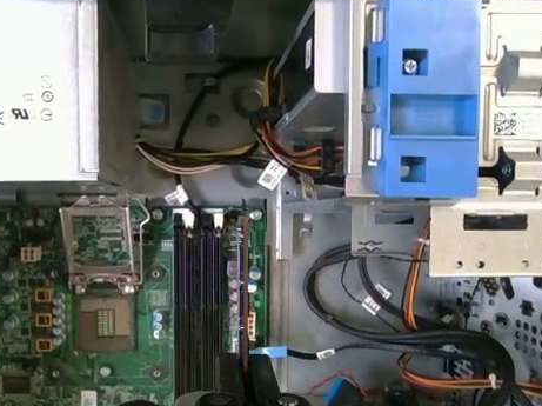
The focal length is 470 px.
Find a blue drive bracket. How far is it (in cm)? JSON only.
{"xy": [423, 60], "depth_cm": 19.1}
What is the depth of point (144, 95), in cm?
34.4
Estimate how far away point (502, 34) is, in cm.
19.9
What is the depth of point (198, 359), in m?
0.34
